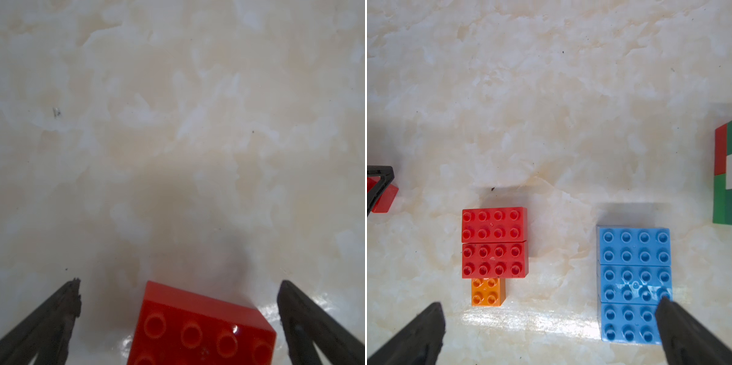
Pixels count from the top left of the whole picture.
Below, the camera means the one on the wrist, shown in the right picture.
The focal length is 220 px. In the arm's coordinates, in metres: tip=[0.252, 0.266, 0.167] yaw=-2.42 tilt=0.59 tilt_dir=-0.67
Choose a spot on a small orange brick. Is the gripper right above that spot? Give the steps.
Small orange brick: at (488, 293)
Where the gripper would land: (571, 258)
Offset right in the picture ~ -0.087 m
Offset up in the picture ~ -0.032 m
Picture right, in the arm's axes = (cos(yaw), sin(yaw)) = (cos(-2.42), sin(-2.42)) = (-0.751, -0.661)
Picture up, in the arm's axes = (-sin(yaw), cos(yaw)) = (0.661, -0.751)
Move = offset right * picture right + offset up * picture up = -0.087 * (-0.751, -0.661) + (-0.032) * (0.661, -0.751) = (0.044, 0.082) m
Target = tip + move = (0.252, 0.266) + (0.044, 0.082) = (0.296, 0.348) m
Length of the move = sqrt(0.044**2 + 0.082**2) = 0.093 m
Lined up (within 0.02 m)? 0.093 >= 0.02, so no
